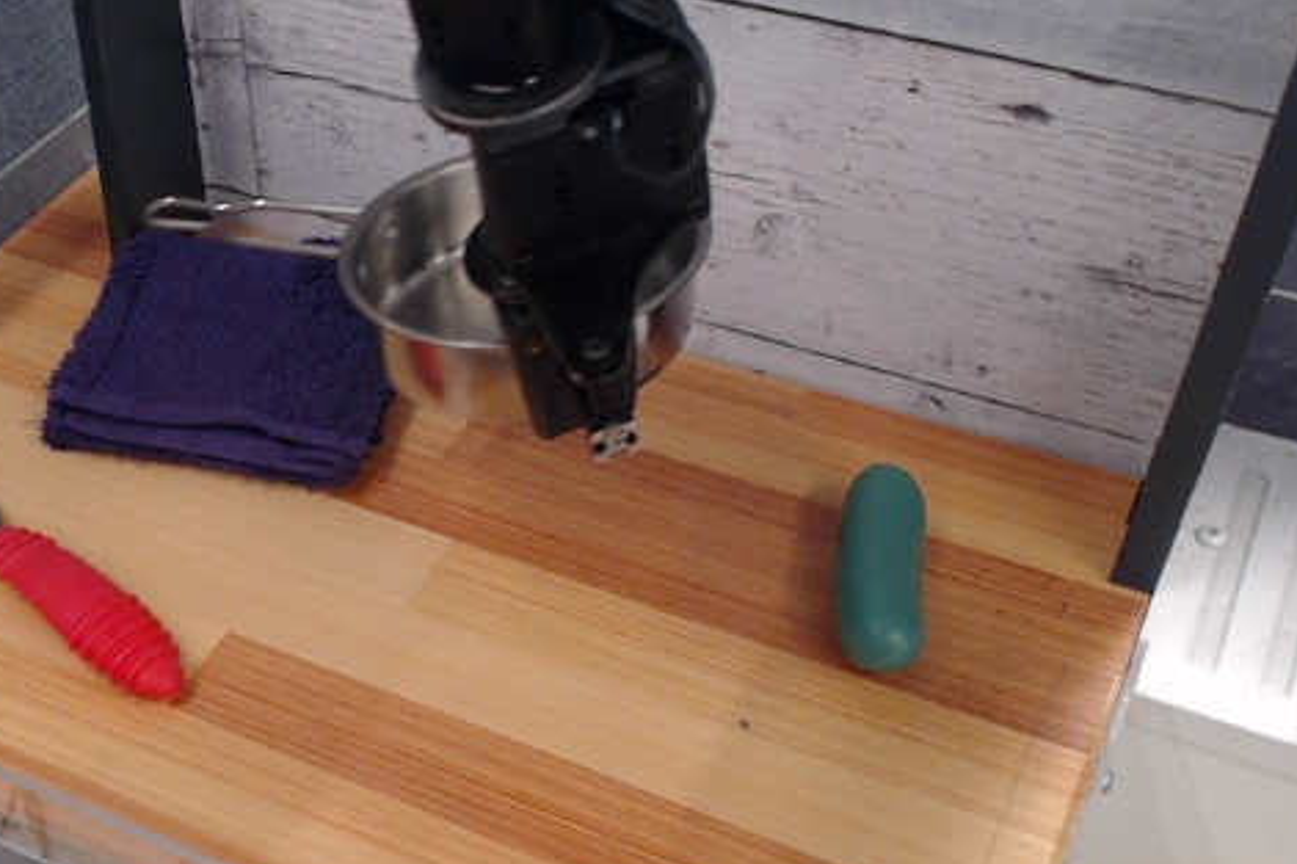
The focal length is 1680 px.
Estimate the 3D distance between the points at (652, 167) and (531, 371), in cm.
5.7
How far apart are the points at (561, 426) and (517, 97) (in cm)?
10.8
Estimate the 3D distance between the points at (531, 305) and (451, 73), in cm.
5.2
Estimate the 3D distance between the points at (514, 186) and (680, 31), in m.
0.04
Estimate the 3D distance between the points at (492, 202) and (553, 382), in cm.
6.3
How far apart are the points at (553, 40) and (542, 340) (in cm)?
7.6
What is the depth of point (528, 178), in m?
0.35
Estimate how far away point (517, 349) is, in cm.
38.1
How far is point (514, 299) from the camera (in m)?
0.38
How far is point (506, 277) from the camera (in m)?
0.40
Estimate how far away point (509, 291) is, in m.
0.40
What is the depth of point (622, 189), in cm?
35.6
